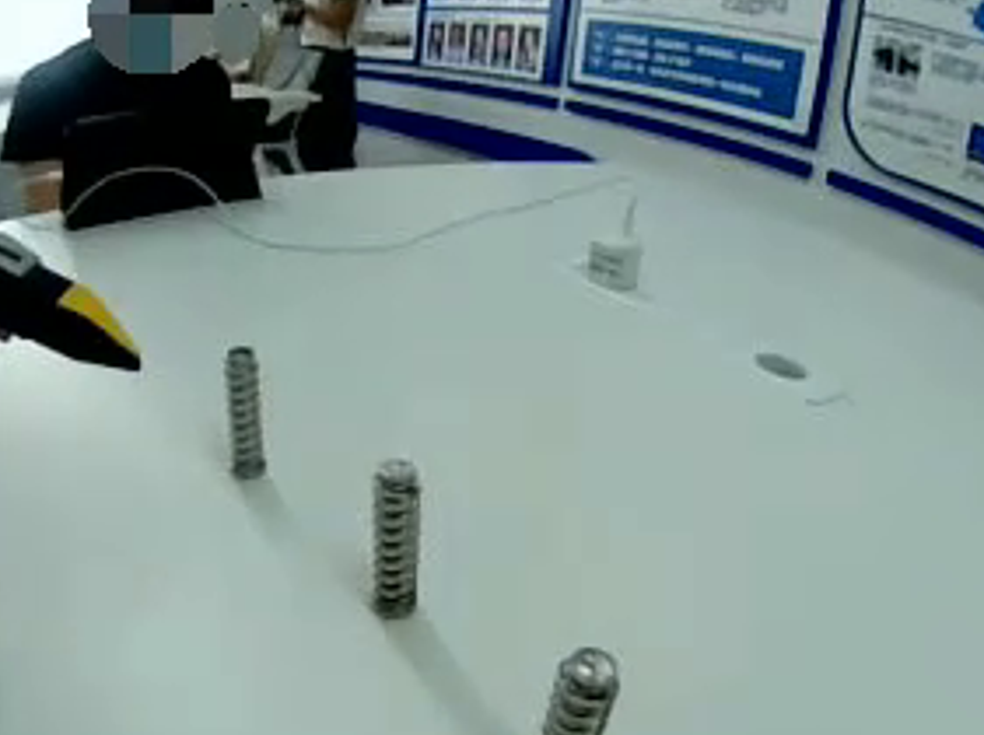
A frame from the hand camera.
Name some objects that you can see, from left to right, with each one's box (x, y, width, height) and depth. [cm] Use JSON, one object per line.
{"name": "metal spring", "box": [224, 346, 42, 134], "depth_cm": 29.1}
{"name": "metal spring", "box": [371, 458, 49, 162], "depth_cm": 22.6}
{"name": "white charger", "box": [585, 196, 59, 98], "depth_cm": 56.6}

